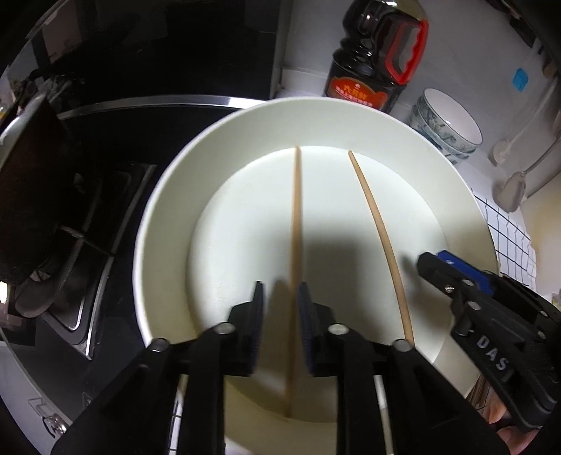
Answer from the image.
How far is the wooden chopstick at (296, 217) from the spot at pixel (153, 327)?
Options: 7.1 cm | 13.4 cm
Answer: 13.4 cm
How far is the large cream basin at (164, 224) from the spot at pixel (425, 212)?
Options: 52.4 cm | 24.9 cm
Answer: 24.9 cm
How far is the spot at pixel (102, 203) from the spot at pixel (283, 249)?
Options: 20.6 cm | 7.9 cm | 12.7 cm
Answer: 20.6 cm
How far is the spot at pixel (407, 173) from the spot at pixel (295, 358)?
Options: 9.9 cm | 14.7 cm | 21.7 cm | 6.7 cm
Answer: 21.7 cm
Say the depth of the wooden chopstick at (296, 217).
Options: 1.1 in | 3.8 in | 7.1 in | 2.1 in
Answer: 7.1 in
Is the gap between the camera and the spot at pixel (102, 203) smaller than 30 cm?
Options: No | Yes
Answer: Yes
